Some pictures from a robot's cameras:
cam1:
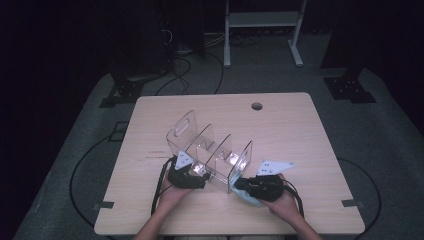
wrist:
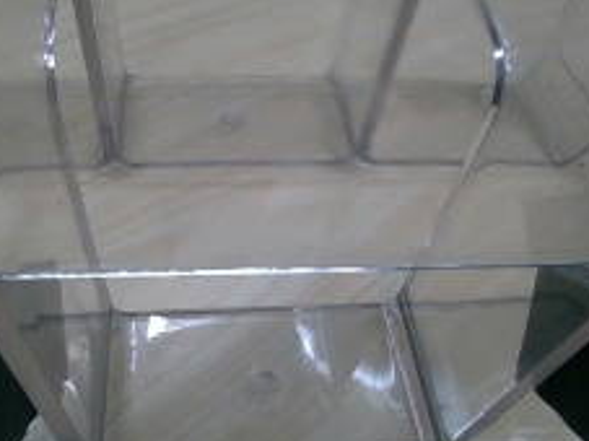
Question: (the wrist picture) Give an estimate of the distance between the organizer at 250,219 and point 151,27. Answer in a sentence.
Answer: The estimated distance from point 151,27 to the organizer at 250,219 is 4.6 inches.

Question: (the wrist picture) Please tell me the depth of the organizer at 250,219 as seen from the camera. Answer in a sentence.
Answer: The camera's distance to the organizer at 250,219 comes out to 6.9 inches.

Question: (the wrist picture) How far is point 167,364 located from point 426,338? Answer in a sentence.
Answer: Between point 167,364 and point 426,338, the distance is 2.6 inches.

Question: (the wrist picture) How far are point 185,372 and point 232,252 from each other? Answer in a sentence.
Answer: A straight line from point 185,372 to point 232,252 would be 1.6 inches long.

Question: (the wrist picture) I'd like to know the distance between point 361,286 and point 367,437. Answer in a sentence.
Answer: The estimated distance from point 367,437 to point 361,286 is 1.7 inches.

